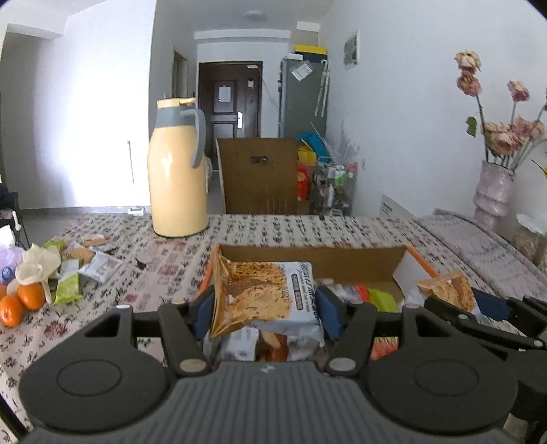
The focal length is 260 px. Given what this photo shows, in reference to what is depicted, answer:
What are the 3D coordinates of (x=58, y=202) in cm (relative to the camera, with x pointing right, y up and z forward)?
(-278.7, 34.2, 251.5)

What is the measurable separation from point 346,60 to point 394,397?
2.615 m

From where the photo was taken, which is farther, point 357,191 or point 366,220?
point 357,191

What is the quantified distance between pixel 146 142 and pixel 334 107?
80.77 inches

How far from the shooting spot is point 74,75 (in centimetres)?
189.2

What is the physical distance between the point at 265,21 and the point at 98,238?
4131mm

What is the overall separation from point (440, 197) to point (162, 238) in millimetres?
1136

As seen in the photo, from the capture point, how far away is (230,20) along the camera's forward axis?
2974 millimetres

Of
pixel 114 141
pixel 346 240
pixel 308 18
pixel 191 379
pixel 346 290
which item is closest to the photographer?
pixel 191 379

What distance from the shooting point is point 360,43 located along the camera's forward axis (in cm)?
162.5

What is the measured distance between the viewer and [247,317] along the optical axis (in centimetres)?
12.8

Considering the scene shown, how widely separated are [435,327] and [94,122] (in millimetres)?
3159

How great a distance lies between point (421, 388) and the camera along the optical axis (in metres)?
0.045

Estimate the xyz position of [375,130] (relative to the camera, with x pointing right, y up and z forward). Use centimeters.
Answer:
(76.2, 70.0, 161.9)

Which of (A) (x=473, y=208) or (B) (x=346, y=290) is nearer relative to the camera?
(B) (x=346, y=290)

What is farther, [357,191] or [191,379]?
[357,191]

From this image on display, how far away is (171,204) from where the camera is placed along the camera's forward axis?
525mm

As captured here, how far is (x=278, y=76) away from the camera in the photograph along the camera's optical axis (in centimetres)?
406.6

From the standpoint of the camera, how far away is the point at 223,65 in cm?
394.2

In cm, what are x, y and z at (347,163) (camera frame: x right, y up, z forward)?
(71.7, 59.9, 222.5)

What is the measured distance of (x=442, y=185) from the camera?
969 millimetres

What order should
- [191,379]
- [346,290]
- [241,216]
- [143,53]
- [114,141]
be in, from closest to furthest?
[191,379]
[346,290]
[241,216]
[143,53]
[114,141]

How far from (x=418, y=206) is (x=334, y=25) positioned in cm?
239.1
